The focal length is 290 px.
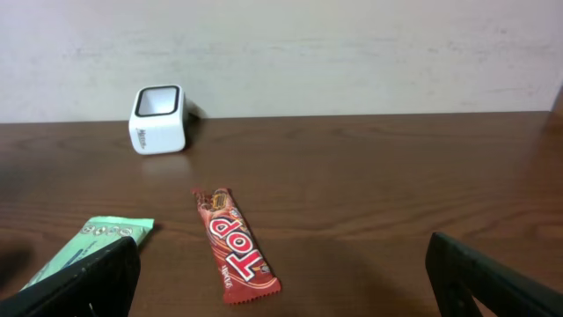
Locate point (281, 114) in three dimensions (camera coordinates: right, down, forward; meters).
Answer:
(0.006, -0.092, 0.607)

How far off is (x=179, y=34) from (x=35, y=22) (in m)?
0.274

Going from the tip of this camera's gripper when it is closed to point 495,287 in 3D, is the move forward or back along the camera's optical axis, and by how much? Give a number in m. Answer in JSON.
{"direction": "back", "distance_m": 0.028}

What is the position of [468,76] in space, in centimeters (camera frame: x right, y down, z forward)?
(37.5, -16.0, 56.0)

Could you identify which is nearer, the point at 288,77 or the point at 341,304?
the point at 341,304

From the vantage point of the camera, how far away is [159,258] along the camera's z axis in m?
0.304

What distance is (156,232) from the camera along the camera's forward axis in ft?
1.106

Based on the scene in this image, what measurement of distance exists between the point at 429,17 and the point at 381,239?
42.5 cm

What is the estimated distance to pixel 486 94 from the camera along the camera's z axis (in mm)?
578

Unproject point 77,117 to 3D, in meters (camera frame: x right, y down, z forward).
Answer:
(-0.447, -0.088, 0.629)

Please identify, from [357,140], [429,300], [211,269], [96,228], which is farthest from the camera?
[357,140]

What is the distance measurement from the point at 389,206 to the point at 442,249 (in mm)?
287

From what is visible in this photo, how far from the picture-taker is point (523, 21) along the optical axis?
0.512 meters

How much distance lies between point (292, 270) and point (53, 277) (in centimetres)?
24.2

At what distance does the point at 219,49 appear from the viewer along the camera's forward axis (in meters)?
0.545

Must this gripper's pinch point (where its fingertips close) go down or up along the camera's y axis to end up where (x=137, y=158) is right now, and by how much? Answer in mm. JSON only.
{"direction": "up", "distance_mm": 32}

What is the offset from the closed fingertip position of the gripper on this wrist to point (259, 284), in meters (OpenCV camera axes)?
(-0.018, 0.082, 0.166)

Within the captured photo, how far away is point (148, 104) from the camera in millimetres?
497

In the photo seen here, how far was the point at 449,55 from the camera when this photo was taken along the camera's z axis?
54.2 centimetres

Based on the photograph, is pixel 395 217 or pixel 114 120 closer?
pixel 395 217

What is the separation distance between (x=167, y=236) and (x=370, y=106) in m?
0.460

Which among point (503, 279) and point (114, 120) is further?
point (114, 120)

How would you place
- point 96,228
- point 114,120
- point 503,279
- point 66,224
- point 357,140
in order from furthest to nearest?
1. point 114,120
2. point 357,140
3. point 66,224
4. point 96,228
5. point 503,279

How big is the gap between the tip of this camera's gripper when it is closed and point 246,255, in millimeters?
199

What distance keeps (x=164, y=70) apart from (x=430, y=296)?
568mm

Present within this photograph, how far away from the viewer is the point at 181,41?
54.0 cm

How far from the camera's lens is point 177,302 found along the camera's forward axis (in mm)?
260
